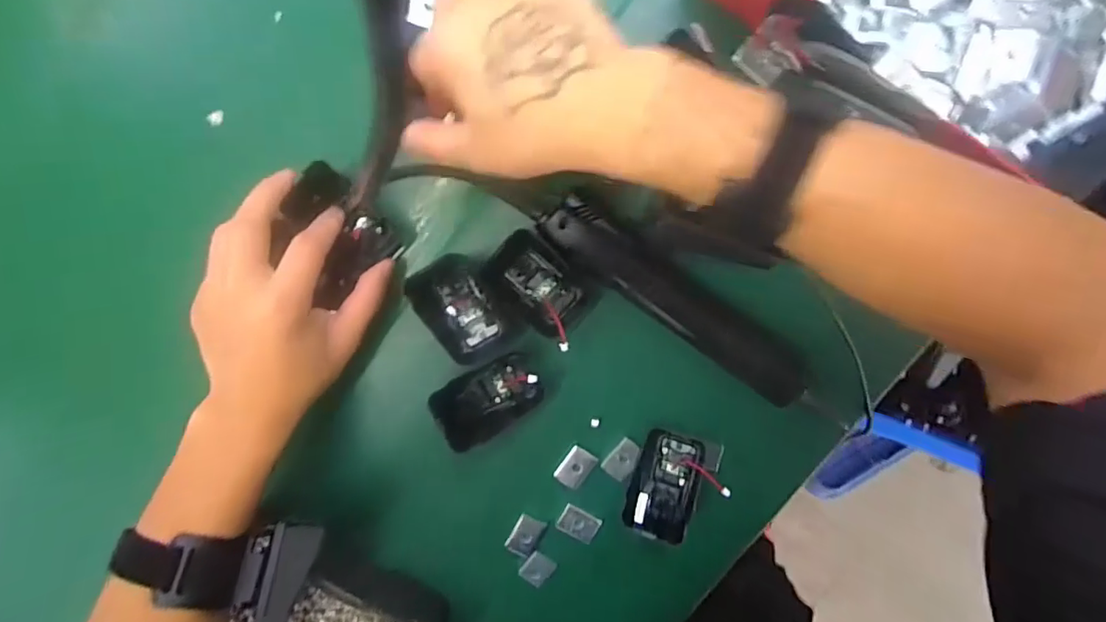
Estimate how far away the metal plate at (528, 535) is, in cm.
41.0
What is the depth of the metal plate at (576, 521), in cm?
40.9
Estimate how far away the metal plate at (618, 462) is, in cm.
40.1
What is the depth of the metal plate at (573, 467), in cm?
40.4
